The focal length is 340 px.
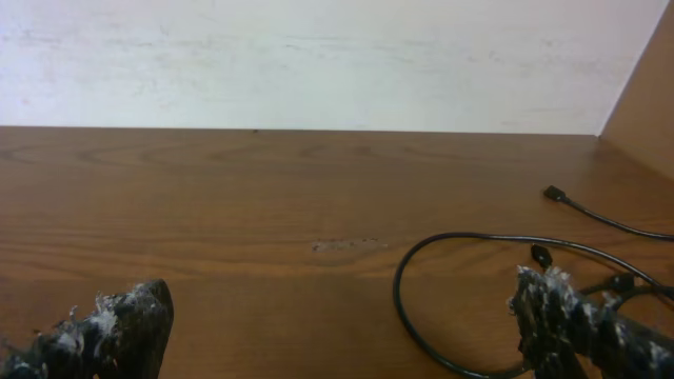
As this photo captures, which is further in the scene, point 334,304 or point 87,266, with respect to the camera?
point 87,266

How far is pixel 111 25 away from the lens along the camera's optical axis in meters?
0.511

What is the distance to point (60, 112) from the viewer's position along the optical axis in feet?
1.891

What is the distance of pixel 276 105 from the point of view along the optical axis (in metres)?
0.590

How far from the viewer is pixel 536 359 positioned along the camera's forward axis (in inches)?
3.36

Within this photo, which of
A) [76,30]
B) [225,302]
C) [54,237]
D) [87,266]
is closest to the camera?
[225,302]

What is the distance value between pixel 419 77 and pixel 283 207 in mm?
338

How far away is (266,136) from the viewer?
23.00 inches

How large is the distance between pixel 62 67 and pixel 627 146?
95.8 centimetres

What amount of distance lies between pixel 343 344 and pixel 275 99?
434 mm

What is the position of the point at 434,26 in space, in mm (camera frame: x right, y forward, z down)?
(159, 536, -254)

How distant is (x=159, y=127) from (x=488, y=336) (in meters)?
0.579

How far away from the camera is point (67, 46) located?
20.62 inches

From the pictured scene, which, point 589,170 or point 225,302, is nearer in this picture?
point 225,302

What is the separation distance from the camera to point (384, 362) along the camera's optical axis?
254 mm

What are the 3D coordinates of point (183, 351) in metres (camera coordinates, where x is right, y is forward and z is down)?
(-0.112, 0.254, 0.122)

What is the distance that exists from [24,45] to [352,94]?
0.513 metres

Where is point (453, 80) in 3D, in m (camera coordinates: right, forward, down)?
(0.205, 0.583, -0.184)

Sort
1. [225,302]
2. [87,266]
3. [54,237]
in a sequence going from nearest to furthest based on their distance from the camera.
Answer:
1. [225,302]
2. [87,266]
3. [54,237]

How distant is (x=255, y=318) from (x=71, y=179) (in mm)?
341

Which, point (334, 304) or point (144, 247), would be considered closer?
point (334, 304)

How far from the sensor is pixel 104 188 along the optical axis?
428 millimetres

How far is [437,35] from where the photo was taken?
543mm
